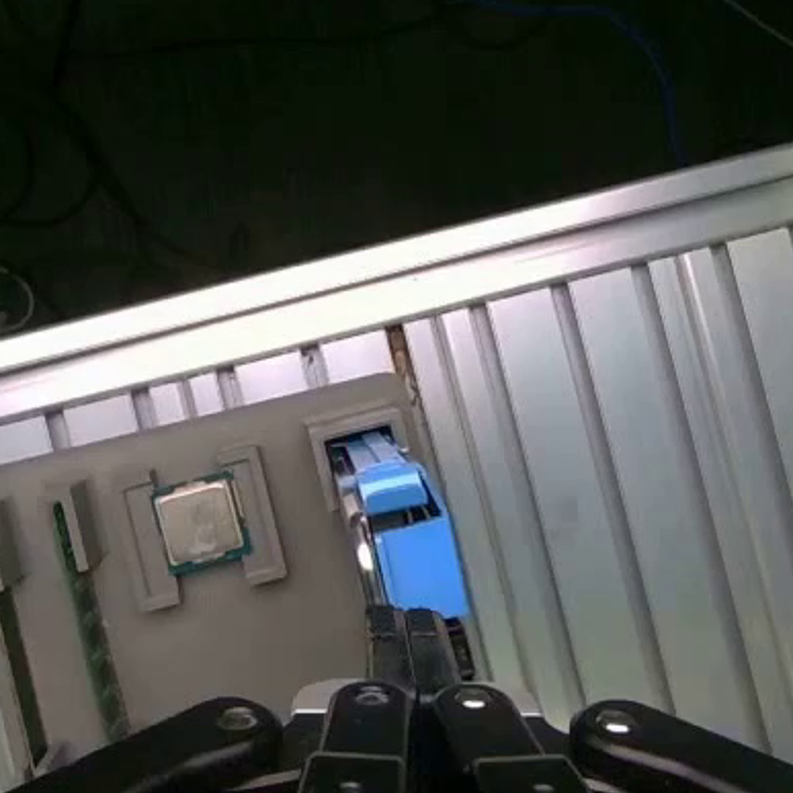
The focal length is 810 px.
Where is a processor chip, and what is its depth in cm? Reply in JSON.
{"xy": [199, 527], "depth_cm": 34.8}
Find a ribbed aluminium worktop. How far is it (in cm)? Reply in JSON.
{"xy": [677, 400], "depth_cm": 38.1}
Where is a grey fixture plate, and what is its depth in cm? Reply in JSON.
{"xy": [228, 646], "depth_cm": 35.8}
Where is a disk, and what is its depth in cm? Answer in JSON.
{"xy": [400, 531], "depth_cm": 21.4}
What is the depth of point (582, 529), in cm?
37.6
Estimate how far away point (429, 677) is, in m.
0.125
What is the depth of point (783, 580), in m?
0.380
